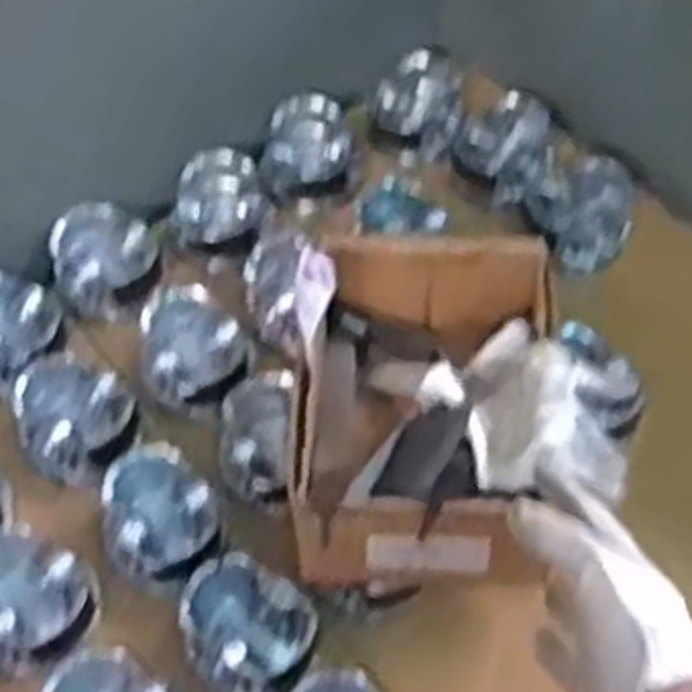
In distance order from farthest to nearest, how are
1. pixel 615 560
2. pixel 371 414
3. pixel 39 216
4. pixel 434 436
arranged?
pixel 39 216, pixel 371 414, pixel 434 436, pixel 615 560

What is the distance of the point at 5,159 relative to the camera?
870mm

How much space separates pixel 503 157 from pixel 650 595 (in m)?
0.501

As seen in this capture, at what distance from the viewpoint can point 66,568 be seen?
31.75 inches

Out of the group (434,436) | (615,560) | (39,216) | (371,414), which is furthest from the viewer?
(39,216)

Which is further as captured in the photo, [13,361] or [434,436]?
[13,361]

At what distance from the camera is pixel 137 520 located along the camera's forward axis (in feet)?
2.692

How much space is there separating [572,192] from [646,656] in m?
0.509

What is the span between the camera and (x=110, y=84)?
89.4 cm

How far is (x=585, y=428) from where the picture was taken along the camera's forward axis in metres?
0.746

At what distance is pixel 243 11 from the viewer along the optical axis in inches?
36.47

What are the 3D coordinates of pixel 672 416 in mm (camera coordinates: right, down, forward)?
(270, 58, 1071)

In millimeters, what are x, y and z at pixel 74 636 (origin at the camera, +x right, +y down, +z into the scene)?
(-162, 173, 794)

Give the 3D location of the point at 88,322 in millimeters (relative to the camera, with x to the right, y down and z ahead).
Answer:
(-188, -18, 952)

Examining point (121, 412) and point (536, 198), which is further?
point (536, 198)

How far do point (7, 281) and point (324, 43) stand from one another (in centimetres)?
31.6

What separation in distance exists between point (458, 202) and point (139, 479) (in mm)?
379

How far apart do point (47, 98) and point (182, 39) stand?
0.110 m

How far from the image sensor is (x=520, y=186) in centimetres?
98.8

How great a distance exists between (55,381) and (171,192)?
0.629 feet

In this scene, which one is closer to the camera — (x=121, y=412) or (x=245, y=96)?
(x=121, y=412)

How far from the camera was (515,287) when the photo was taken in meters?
0.828

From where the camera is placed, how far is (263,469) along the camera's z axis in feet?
2.774
